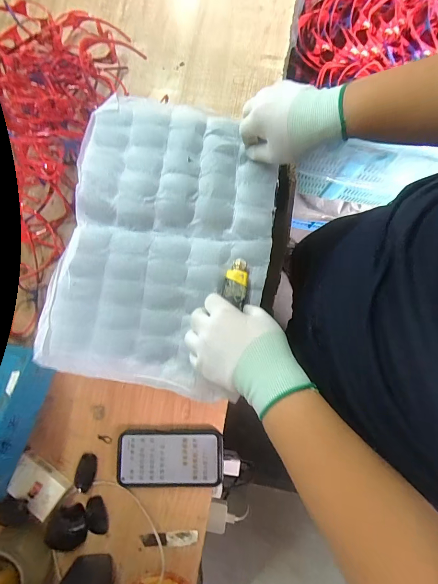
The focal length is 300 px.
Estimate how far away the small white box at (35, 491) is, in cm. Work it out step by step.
Edge pixels: (16, 465), (61, 498)
Actual size across the view ≈ 8.6 cm
Apparent size = sqrt((61 - 16)^2 + (498 - 465)^2) = 56 px
Depth = focal length * actual size / apparent size = 300 * 8.6 / 56 = 46.1 cm
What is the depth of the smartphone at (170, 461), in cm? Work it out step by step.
Edge pixels: (117, 457), (223, 457)
Actual size across the view ≈ 16.8 cm
Apparent size = 223 - 117 = 106 px
Depth = focal length * actual size / apparent size = 300 * 16.8 / 106 = 47.5 cm
